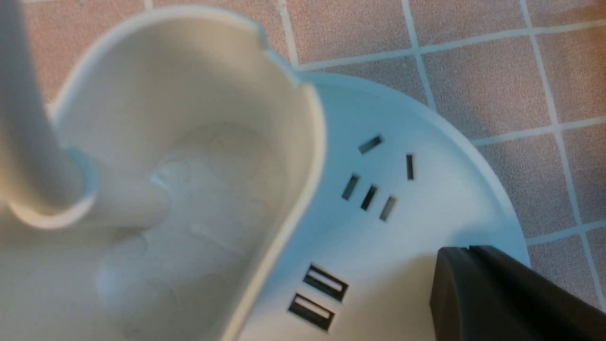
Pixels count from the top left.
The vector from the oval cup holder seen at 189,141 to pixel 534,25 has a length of 12cm.
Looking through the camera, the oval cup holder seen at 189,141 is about 12cm away.
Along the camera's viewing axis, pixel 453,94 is 14cm out.
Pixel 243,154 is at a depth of 12cm.
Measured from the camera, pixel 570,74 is 14cm away.
